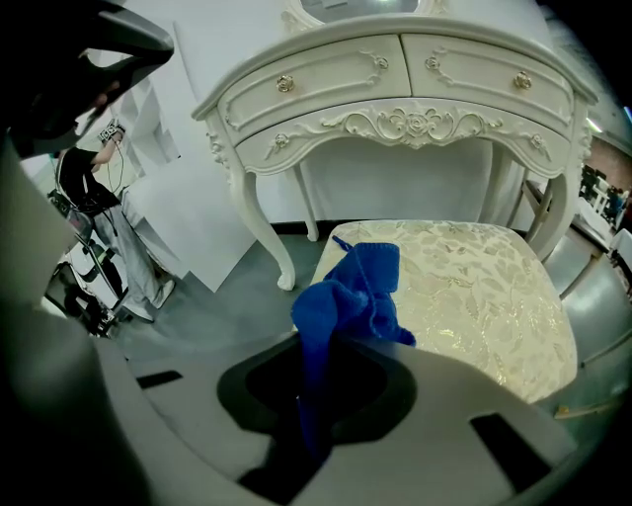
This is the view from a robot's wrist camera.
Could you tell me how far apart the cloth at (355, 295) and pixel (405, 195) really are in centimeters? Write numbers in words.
seventy-four centimetres
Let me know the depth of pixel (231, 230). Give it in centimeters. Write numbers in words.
ninety-four centimetres
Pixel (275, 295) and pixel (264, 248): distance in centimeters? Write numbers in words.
forty-three centimetres
